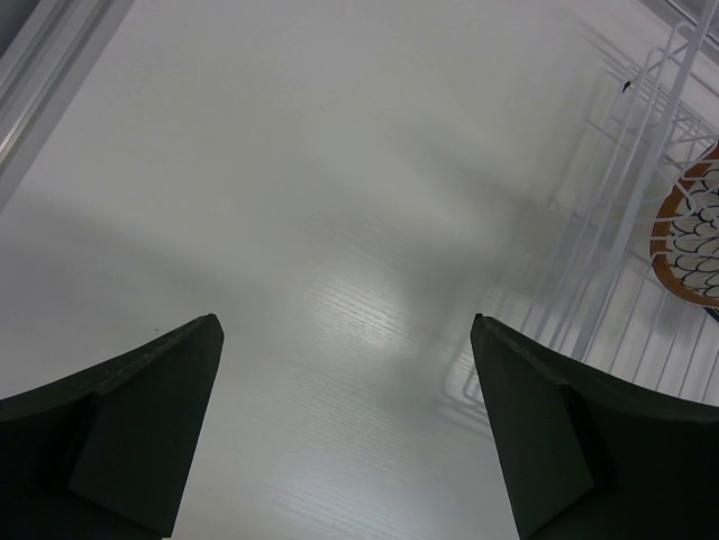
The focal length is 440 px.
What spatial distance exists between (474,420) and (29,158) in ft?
1.341

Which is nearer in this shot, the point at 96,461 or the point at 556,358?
the point at 96,461

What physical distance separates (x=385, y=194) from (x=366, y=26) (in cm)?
14.9

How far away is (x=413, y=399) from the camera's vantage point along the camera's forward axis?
0.380m

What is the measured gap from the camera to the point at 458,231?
0.395m

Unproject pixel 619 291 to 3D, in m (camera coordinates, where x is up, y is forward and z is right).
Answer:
(-0.022, 0.445, 0.261)

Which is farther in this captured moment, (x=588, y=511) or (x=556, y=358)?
(x=556, y=358)

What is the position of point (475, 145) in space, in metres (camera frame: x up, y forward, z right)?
(0.116, 0.407, 0.104)

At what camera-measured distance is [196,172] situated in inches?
13.39

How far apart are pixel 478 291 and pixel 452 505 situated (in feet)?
0.623

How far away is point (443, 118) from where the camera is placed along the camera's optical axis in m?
0.399

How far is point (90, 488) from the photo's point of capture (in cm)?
7.8

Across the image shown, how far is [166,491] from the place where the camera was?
0.108 meters

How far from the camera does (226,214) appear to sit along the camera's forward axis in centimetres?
34.5

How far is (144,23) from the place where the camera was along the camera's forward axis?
13.17 inches

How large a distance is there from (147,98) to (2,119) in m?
0.096

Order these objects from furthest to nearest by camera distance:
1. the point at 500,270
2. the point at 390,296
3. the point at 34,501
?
the point at 500,270, the point at 390,296, the point at 34,501
